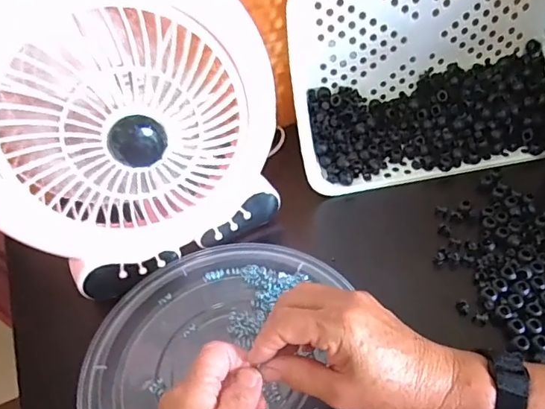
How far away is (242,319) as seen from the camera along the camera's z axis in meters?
0.418

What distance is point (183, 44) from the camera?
0.381 metres

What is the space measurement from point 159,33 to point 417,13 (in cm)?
28.4

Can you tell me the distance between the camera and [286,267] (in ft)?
1.461

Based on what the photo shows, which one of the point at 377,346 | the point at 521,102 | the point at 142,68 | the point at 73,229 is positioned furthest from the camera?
the point at 521,102

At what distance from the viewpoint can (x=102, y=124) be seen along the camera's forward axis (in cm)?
37.7

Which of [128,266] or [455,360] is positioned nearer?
[455,360]

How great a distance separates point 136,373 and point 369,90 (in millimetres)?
389

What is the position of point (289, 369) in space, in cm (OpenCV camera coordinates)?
(1.2, 10.9, 30.2)

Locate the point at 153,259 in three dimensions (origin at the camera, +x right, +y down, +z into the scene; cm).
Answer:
(-10.6, 5.4, 45.4)

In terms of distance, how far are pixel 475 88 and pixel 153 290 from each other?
40.6 centimetres

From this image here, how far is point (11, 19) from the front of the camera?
341 mm

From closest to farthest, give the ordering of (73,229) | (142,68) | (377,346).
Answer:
(377,346), (142,68), (73,229)

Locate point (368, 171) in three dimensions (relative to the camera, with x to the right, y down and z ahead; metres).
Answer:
(0.106, -0.032, 0.517)

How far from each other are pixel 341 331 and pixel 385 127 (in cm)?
33.6

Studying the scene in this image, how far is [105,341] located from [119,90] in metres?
0.203

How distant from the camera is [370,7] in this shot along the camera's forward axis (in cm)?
51.6

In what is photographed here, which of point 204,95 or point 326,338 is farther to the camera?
point 204,95

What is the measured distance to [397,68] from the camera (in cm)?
55.4

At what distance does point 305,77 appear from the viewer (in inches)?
21.69

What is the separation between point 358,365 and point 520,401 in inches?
4.17

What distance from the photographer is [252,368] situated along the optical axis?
316 mm

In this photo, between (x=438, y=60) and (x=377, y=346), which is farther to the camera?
(x=438, y=60)
